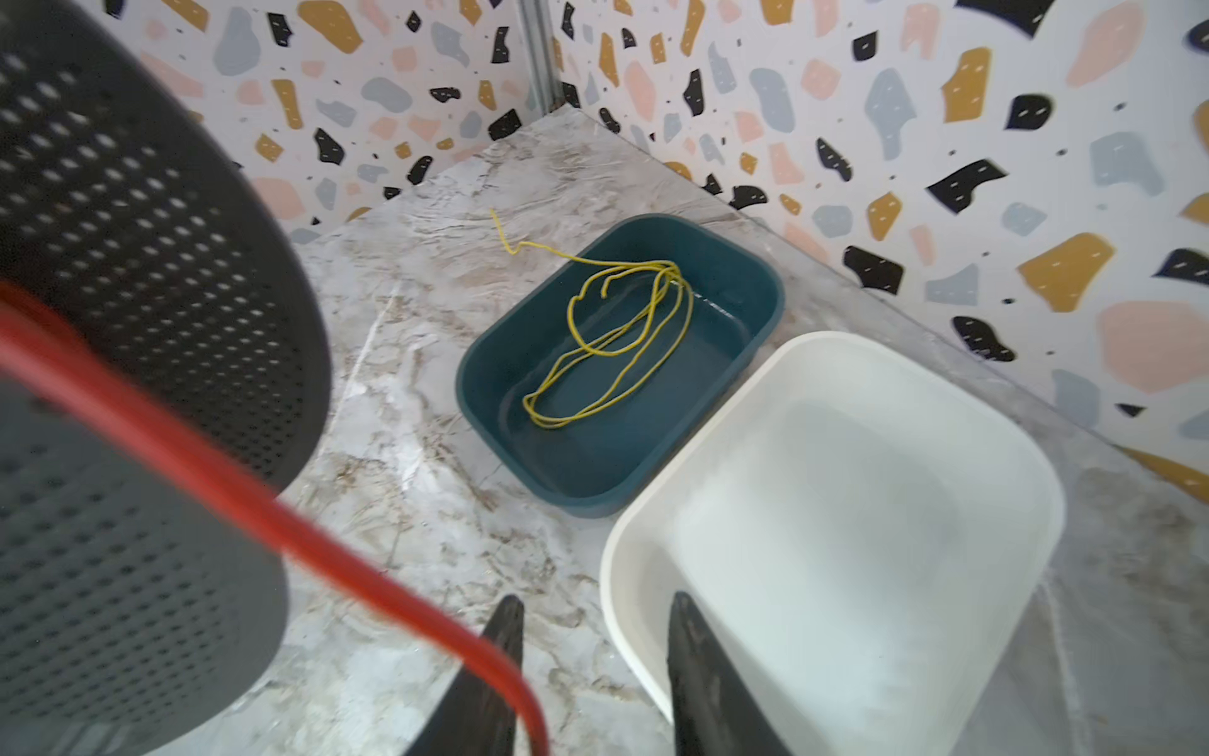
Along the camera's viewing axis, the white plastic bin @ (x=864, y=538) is 28.2 centimetres out.
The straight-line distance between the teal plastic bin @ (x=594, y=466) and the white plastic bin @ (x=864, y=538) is 18.9 centimetres.
